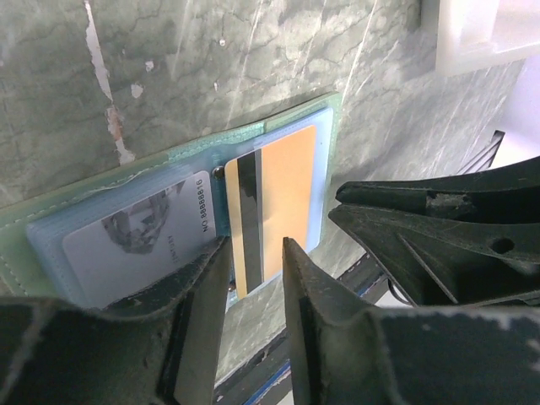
**Question:** Figure out whether the spot at pixel 88,70 or the spot at pixel 331,64 is nearer the camera.
**Answer:** the spot at pixel 88,70

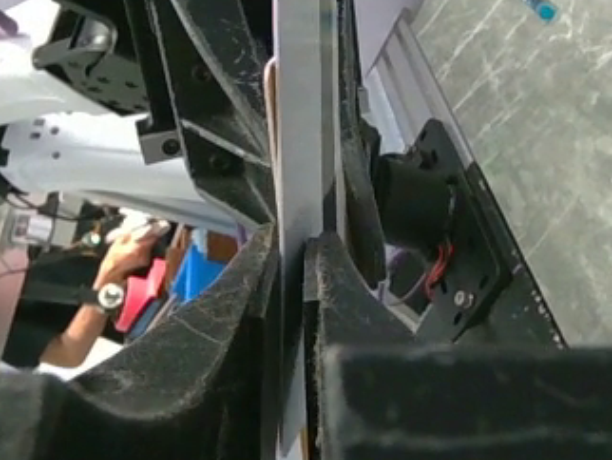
**Question:** Figure out whether the spot at pixel 605,122 or the spot at pixel 502,234 is nearer the camera.
**Answer:** the spot at pixel 605,122

